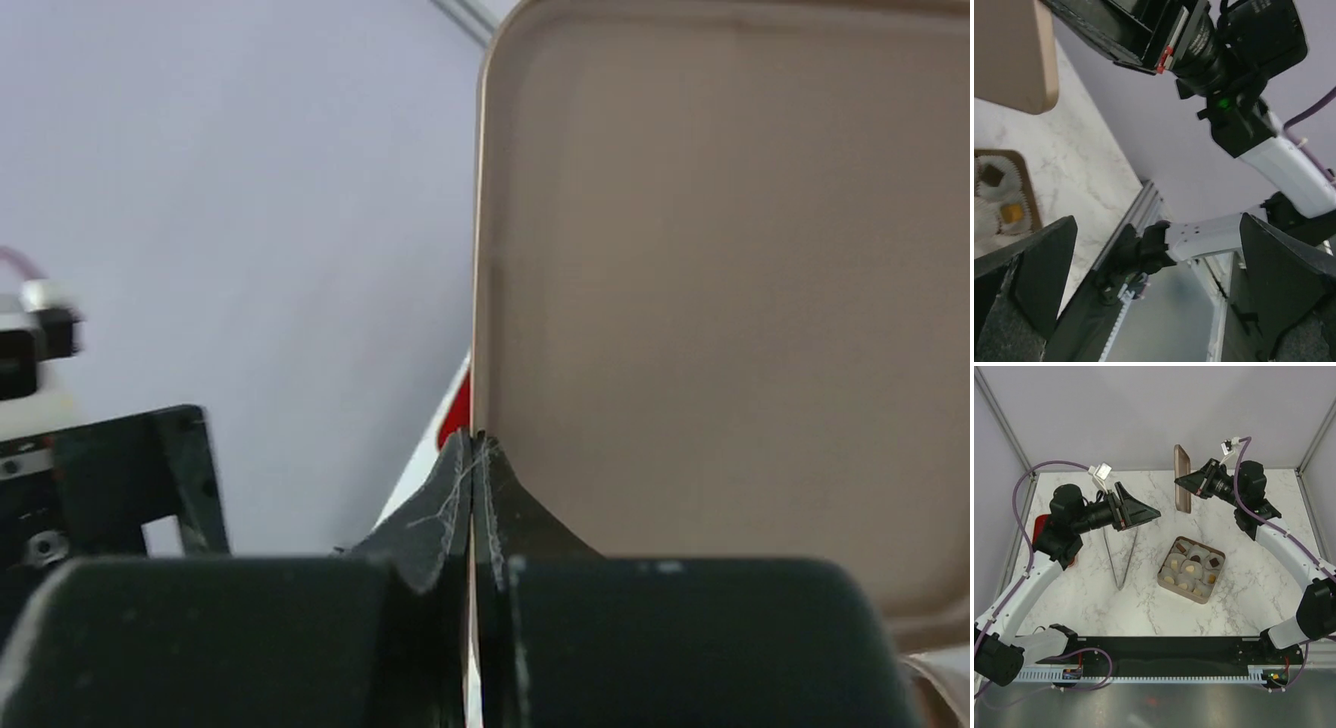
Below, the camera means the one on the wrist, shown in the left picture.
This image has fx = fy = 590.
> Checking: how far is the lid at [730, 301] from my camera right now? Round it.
0.17 metres
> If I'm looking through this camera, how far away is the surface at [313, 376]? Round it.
0.79 metres
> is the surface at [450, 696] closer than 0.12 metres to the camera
yes
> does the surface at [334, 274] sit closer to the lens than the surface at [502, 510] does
no
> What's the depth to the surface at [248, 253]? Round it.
0.71 metres
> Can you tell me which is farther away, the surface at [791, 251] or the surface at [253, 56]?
the surface at [253, 56]
